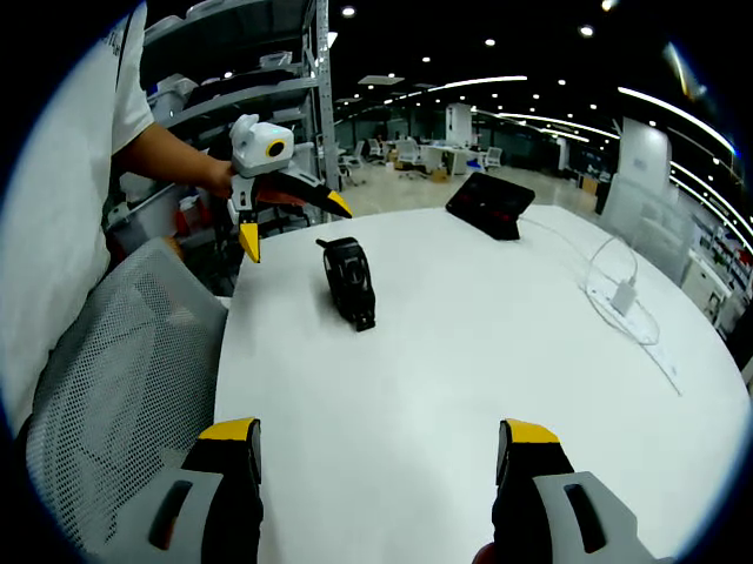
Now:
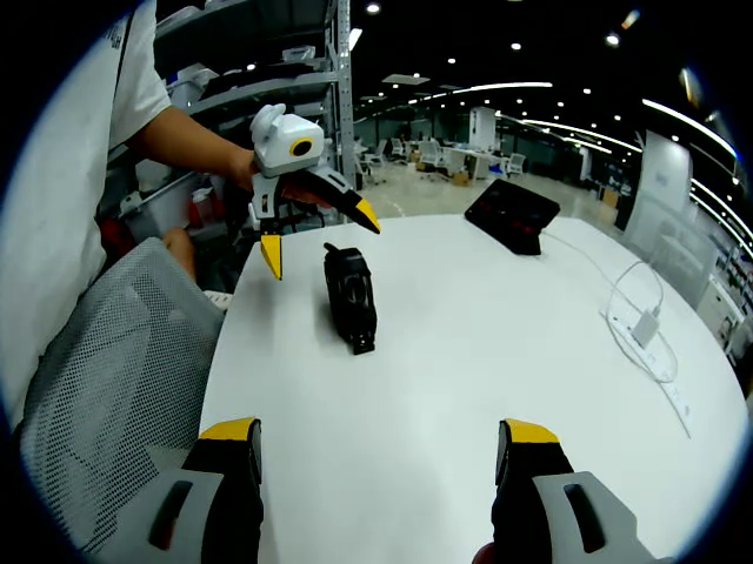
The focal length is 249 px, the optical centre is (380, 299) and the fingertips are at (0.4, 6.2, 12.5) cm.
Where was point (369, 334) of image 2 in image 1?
[370, 313]
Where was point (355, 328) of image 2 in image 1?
[357, 308]
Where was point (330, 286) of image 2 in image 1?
[330, 273]
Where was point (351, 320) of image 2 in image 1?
[351, 301]
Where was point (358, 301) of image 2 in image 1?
[358, 282]
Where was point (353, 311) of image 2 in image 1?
[353, 294]
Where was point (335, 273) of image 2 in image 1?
[335, 259]
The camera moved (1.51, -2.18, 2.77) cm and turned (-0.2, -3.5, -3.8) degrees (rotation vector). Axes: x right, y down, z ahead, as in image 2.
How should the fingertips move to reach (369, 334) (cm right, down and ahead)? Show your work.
In image 1: (370, 313)
Lens distortion: small
With the camera's turn undone = (370, 313) rotated by (0.2, 3.5, 3.8) degrees = (384, 312)
Shift in y = 312 - 334 = -22 px
Pixels from centre = 312 - 299 = 13 px
Depth = (focal length * move down - pixels from centre * move ahead) / shift = (249 * (-2.18) - 13 * 2.77) / (-22) = (-542.82 - 36.01) / (-22) = -578.83 / (-22) = 26.3 cm
Right of the camera = (x - centre x) * depth / focal length = (369 - 380) * 26.3 / 249 = -1.2 cm
Down from the camera = (y - centre y) * depth / focal length = (334 - 299) * 26.3 / 249 = 3.7 cm
Offset = (right, down, depth) - fingertips = (-1.2, 3.7, 26.3) - (0.4, 6.2, 12.5) = (-1.6, -2.5, 13.8) cm
Between the fingers? no
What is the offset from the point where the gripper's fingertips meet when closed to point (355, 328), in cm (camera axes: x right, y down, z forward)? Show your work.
In image 1: (357, 308)
Lens distortion: small
With the camera's turn undone = (357, 308) rotated by (0.2, 3.5, 3.8) degrees = (372, 306)
Shift in y = 306 - 328 = -22 px
Pixels from centre = 306 - 299 = 7 px
Depth = (focal length * move down - pixels from centre * move ahead) / shift = (249 * (-2.18) - 7 * 2.77) / (-22) = (-542.82 - 19.39) / (-22) = -562.21 / (-22) = 25.6 cm
Right of the camera = (x - centre x) * depth / focal length = (355 - 380) * 25.6 / 249 = -2.6 cm
Down from the camera = (y - centre y) * depth / focal length = (328 - 299) * 25.6 / 249 = 3.0 cm
Offset = (right, down, depth) - fingertips = (-2.6, 3.0, 25.6) - (0.4, 6.2, 12.5) = (-3.0, -3.2, 13.1) cm
Between the fingers? no
